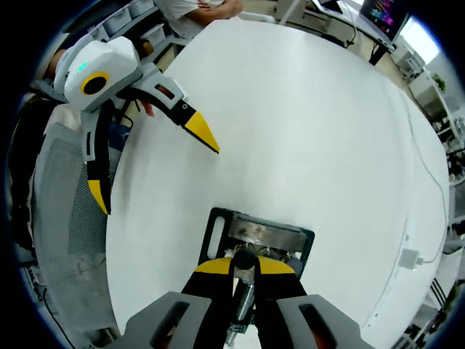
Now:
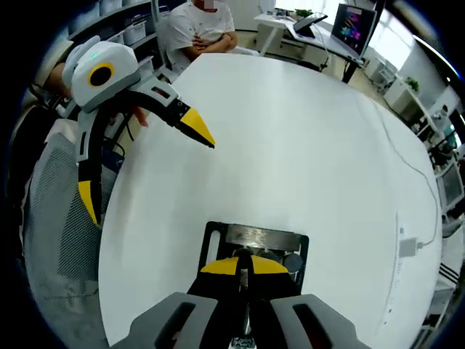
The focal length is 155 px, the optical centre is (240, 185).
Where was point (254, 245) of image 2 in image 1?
[257, 242]
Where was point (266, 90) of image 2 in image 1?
[284, 66]
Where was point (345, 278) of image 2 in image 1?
[342, 277]
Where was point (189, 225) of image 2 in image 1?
[194, 211]
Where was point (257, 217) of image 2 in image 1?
[264, 207]
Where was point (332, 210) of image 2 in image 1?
[342, 207]
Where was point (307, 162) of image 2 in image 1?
[323, 152]
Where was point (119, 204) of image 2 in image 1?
[124, 187]
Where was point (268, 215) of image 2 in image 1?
[275, 206]
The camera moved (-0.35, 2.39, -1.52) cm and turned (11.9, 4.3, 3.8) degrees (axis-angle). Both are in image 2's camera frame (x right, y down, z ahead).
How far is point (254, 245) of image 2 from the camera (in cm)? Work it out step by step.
Same point in image 1: (257, 242)
Lens distortion: small
With the camera's turn undone = (257, 242) rotated by (-11.9, -4.3, -3.8) degrees = (252, 281)
Disparity in y = 281 - 245 = 36 px
Pixels from centre = 281 - 185 = 96 px
Depth = (focal length * move down - pixels from centre * move ahead) / disparity = (155 * 2.39 - 96 * (-1.52)) / 36 = (370.45 - (-145.92)) / 36 = 516.37 / 36 = 14.3 cm
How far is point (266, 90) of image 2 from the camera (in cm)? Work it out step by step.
Same point in image 1: (284, 66)
Lens distortion: too large to triangulate
Depth by eye ~ 29.5 cm
